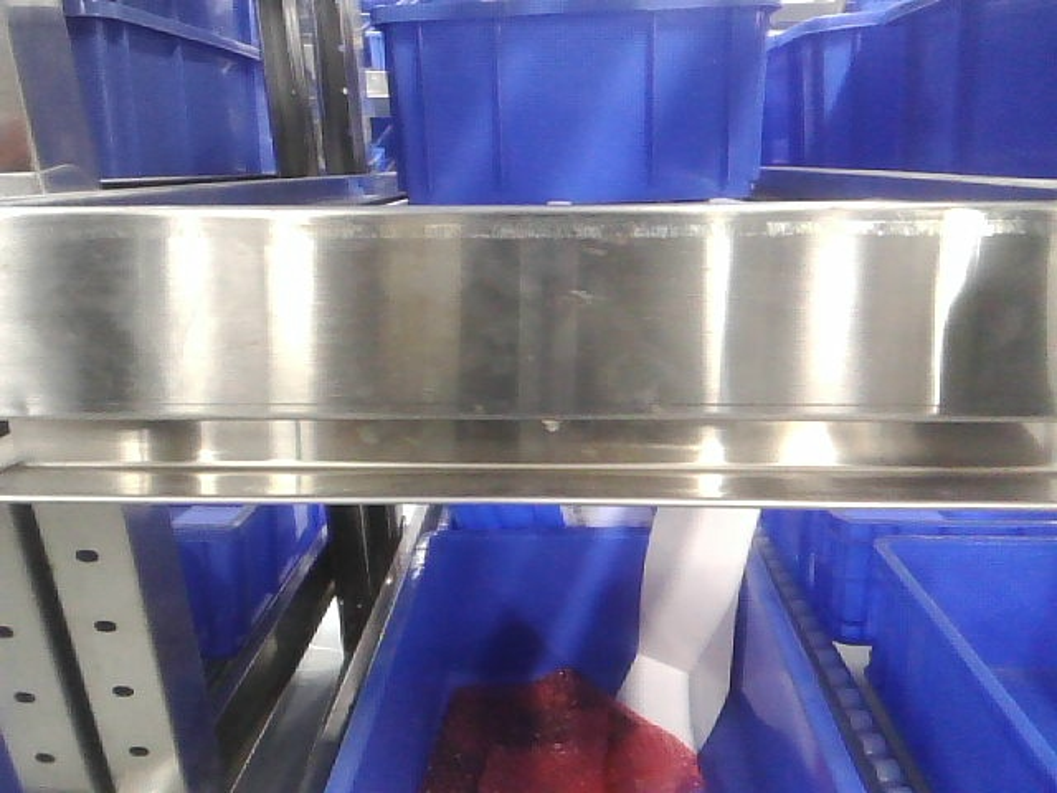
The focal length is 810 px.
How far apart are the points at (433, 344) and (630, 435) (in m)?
0.084
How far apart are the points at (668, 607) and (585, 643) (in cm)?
11.0
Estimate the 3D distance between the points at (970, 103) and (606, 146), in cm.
29.8
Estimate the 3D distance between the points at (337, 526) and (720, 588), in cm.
64.6
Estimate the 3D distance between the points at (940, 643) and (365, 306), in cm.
69.8
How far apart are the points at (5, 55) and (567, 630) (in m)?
0.737
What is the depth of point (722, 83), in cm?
71.9
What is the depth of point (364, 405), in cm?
27.0
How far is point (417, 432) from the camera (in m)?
0.304
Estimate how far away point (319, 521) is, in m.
1.243
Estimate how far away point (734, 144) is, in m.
0.733
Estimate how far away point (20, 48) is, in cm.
36.3
